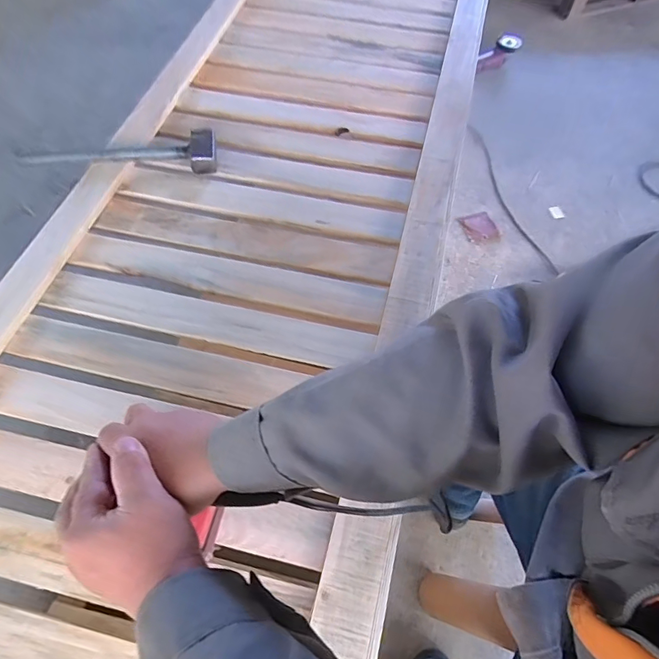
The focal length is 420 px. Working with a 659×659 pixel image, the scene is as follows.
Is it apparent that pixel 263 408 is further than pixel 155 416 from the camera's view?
No

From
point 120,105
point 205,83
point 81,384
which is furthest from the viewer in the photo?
point 120,105

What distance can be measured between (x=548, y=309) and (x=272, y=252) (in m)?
0.486

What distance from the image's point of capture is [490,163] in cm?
147.1

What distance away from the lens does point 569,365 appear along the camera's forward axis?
0.227 metres

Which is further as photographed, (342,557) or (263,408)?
(342,557)

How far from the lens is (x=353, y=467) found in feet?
1.008

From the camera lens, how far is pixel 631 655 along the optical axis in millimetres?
165

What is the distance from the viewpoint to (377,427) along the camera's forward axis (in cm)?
29.2

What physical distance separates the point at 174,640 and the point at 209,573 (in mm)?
48

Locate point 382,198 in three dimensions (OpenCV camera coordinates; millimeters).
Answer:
(90, -218, 705)

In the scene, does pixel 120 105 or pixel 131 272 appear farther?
pixel 120 105

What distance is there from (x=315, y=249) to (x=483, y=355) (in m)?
0.431

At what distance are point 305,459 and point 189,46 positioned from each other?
3.072ft

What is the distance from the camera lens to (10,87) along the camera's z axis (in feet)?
5.670

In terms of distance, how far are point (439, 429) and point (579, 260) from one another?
1.223 metres

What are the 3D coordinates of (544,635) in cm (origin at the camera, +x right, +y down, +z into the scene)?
(17.5, 24.9, 32.5)

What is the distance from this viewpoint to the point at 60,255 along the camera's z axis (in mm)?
670

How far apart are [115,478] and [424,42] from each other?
3.198 feet

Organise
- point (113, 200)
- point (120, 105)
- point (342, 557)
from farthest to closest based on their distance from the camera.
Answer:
point (120, 105) > point (113, 200) > point (342, 557)

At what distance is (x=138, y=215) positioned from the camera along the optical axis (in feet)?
2.339

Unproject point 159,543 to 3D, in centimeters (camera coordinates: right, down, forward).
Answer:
(-12.0, 15.2, 30.2)

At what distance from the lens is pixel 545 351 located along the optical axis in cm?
21.6
